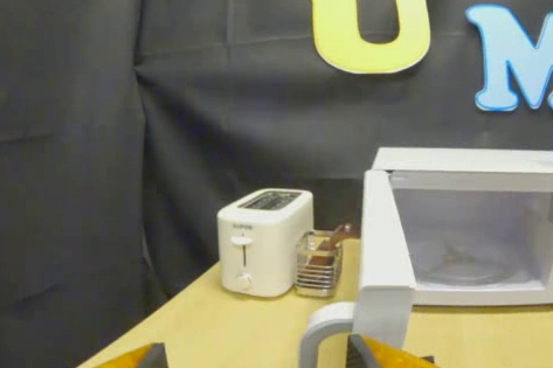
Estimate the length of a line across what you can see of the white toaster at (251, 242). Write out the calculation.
Actual size ~ 14.3 cm
Edges: (219, 242), (297, 242)
Size in pixels = 297 - 219 = 78 px
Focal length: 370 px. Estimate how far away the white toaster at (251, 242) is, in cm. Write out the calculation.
Distance = focal length * actual size / size in pixels = 370 * 14.3 / 78 = 67.8 cm
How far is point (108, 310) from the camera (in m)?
0.936
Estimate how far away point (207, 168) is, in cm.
109.6
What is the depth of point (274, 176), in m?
1.016
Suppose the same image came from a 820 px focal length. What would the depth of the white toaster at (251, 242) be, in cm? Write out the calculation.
Distance = focal length * actual size / size in pixels = 820 * 14.3 / 78 = 150.3 cm
